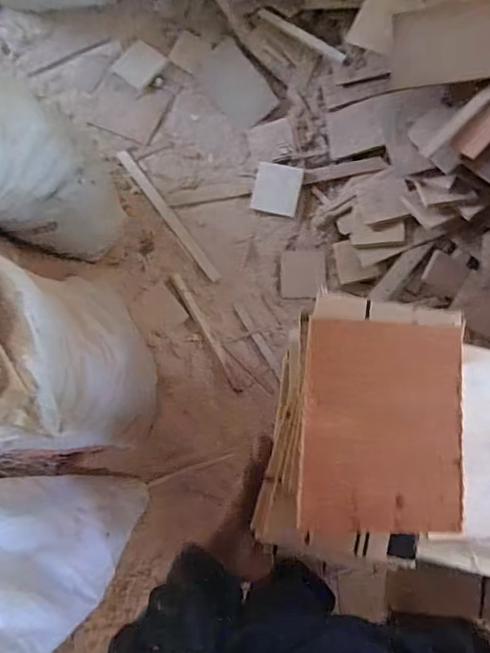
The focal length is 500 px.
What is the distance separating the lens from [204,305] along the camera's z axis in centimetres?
136.7

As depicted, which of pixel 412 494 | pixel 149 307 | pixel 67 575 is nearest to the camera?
pixel 412 494

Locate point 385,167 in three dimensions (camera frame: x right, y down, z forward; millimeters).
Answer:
(365, -397, 1264)

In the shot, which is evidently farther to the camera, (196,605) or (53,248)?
(53,248)

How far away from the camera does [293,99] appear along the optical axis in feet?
4.70

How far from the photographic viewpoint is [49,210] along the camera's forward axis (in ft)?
3.86

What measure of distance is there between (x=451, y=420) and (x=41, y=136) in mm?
1052

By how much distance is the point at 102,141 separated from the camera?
1564 millimetres

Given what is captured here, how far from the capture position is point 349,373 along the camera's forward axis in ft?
0.92

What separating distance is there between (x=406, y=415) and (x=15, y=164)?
1010 mm

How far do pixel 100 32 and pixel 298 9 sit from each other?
591 mm

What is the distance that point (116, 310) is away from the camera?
1.23 m

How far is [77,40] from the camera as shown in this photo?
5.281 feet

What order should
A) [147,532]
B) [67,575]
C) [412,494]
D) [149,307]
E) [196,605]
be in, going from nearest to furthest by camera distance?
1. [412,494]
2. [196,605]
3. [67,575]
4. [147,532]
5. [149,307]

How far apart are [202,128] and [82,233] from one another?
1.591 feet

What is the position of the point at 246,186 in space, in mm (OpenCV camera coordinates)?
(17, -383, 1437)

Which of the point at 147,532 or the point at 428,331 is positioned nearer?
the point at 428,331

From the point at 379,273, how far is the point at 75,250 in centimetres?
74.5

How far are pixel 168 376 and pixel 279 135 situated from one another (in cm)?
73.3

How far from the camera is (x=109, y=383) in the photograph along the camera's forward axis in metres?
1.10

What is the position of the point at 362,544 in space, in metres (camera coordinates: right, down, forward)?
(0.070, 0.129, 0.283)

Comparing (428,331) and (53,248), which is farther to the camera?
(53,248)

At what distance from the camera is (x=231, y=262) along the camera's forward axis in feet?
4.61
